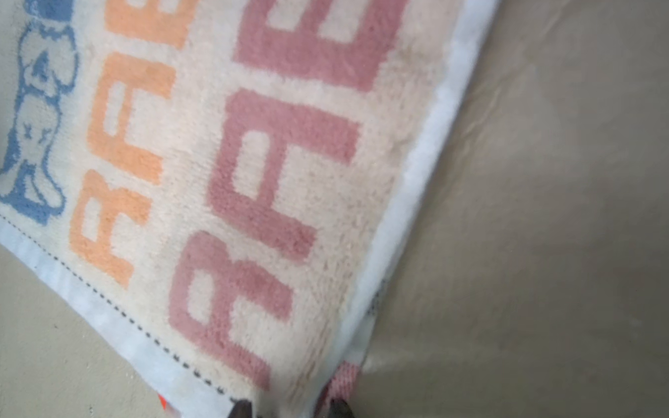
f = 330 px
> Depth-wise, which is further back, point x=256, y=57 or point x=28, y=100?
Point x=28, y=100
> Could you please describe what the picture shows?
The picture shows a close, slightly blurry view of a cream towel with white edges, printed with red and orange letters and a blue cartoon animal, resting on a plain grayish-brown surface.
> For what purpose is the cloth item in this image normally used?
Drying or wiping things
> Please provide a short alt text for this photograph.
A pale towel with colored lettering and a blue cartoon figure lies on a plain grayish-brown surface.
